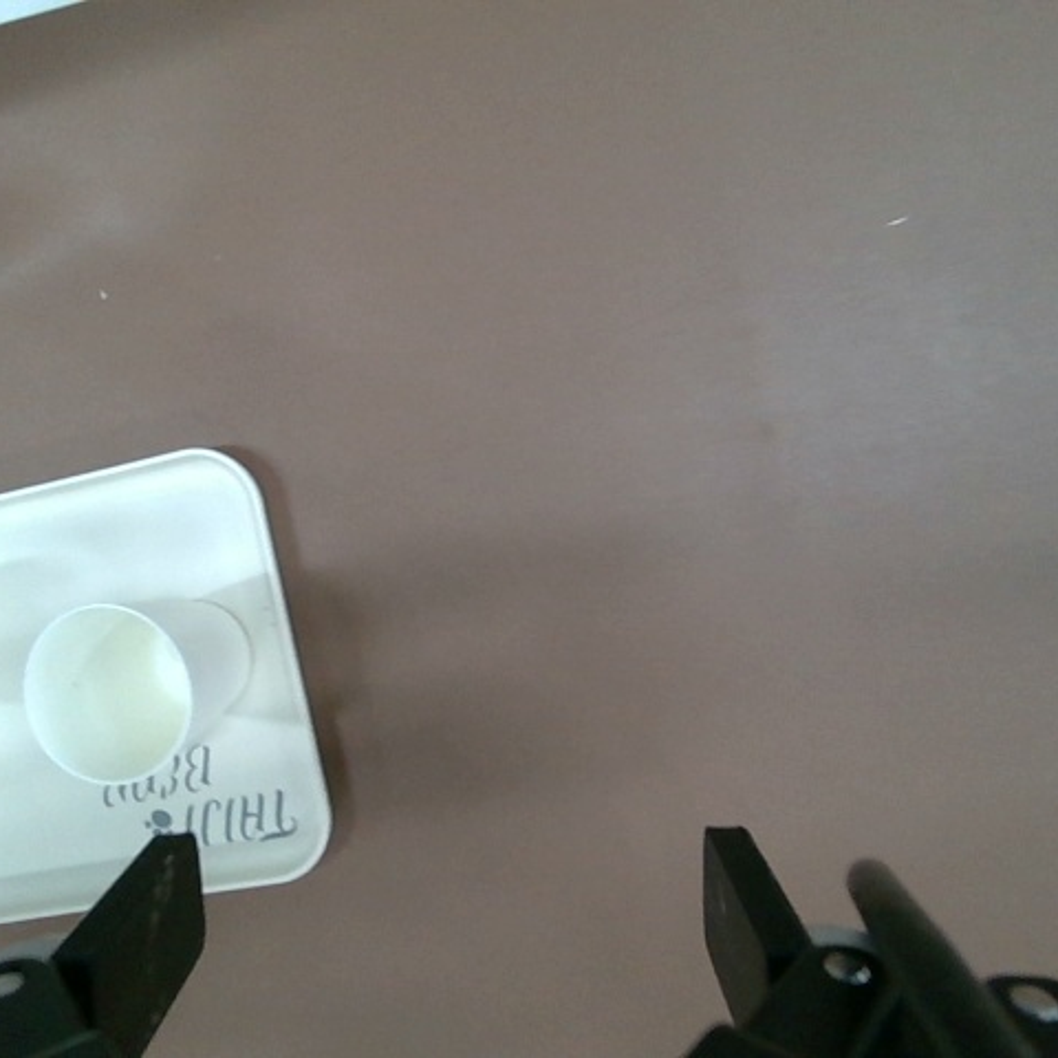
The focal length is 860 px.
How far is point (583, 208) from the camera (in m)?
0.396
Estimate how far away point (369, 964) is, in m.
0.431
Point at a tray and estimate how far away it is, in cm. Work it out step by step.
Location: (272, 660)
Opposite edges: (11, 491), (74, 912)
Apparent size = sqrt((74 - 11)^2 + (912 - 491)^2) = 426 px
Actual size: about 22.5 cm
Distance = focal length * actual size / apparent size = 860 * 22.5 / 426 = 45.4 cm
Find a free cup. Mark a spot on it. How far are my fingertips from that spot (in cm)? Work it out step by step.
Where the fingertips would meet: at (451, 843), depth: about 16.4 cm
Free cup: at (117, 684), depth: about 40.2 cm
Forward = object depth - fingertip depth = 40.2 - 16.4 = 23.8 cm
Right of the fingertips: about -17.4 cm
Down from the fingertips: about 1.2 cm
Total distance = sqrt(forward^2 + right^2 + down^2) = sqrt(23.8^2 + (-17.4)^2 + 1.2^2) = 29.5 cm
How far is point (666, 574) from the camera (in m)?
0.400
